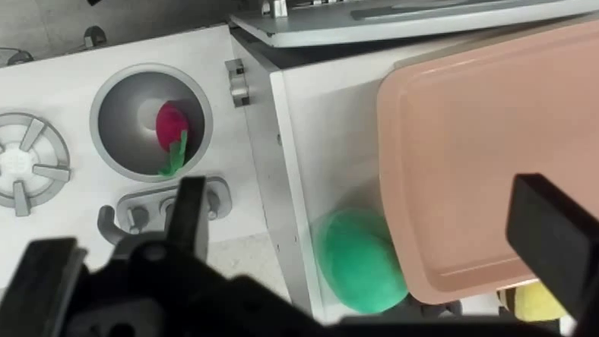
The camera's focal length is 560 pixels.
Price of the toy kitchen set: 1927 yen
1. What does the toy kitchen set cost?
1927 yen
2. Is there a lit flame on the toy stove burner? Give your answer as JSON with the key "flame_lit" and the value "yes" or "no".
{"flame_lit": "no"}
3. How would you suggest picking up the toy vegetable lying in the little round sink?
Reach in from above and grip gently
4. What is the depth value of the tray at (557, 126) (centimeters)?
34.0
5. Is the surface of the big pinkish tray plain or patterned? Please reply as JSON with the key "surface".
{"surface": "plain"}
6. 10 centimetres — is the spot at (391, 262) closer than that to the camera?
No
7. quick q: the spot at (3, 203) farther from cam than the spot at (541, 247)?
Yes
